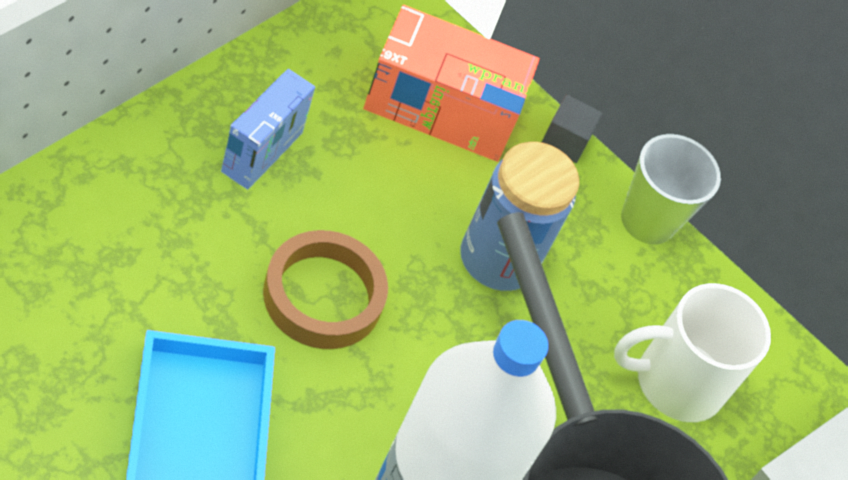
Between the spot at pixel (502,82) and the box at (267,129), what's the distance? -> 0.22 m.
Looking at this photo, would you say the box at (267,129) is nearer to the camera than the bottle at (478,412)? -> No.
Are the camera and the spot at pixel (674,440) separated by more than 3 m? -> No.
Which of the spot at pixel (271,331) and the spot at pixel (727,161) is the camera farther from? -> The spot at pixel (727,161).
